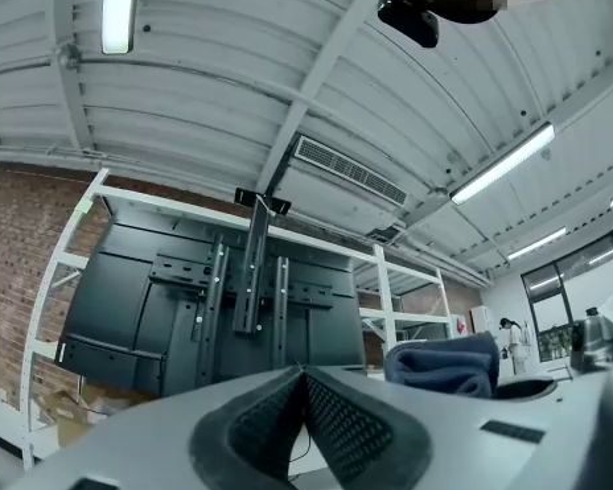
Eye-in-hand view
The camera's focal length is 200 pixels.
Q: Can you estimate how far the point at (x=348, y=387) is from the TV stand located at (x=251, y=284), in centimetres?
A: Straight line: 61.3 centimetres.
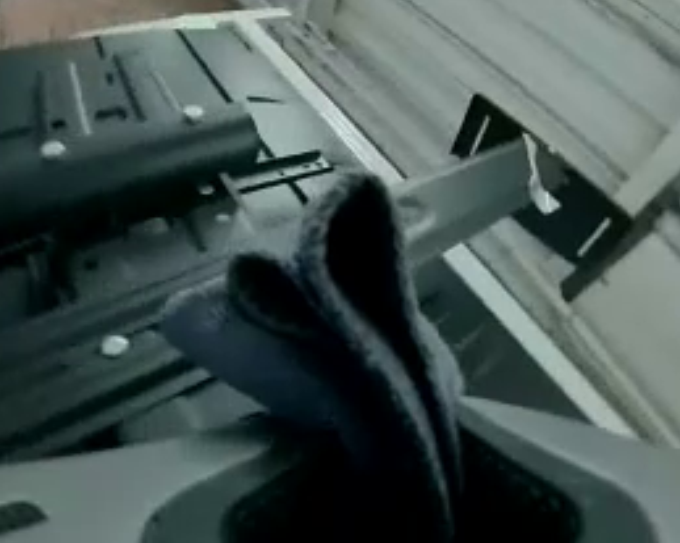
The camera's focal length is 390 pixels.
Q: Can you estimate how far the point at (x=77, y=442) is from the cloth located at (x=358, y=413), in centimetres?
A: Straight line: 17.1 centimetres.
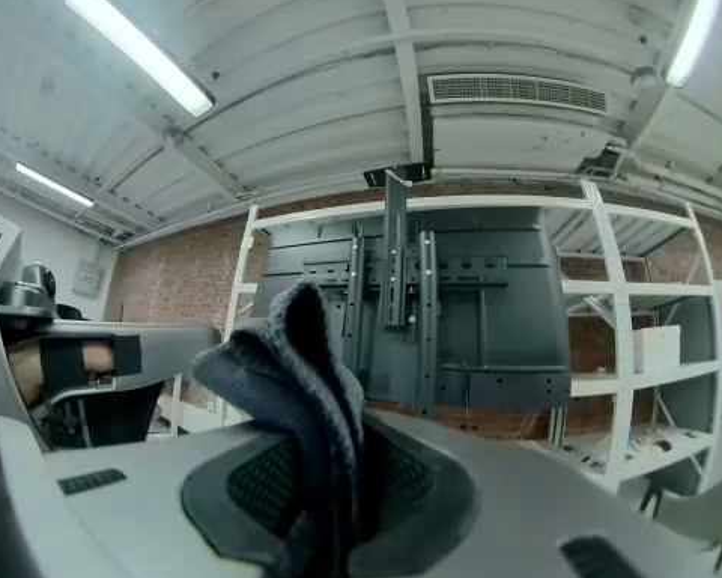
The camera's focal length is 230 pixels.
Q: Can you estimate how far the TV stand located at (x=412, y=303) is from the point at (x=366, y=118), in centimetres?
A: Straight line: 170.1 centimetres.
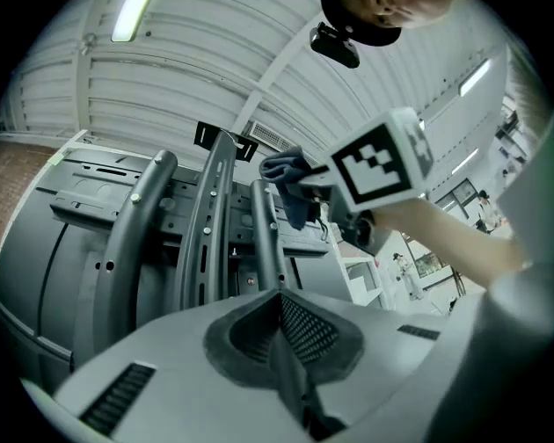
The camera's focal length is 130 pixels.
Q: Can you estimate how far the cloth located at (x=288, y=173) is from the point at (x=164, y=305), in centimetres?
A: Straight line: 27.9 centimetres.
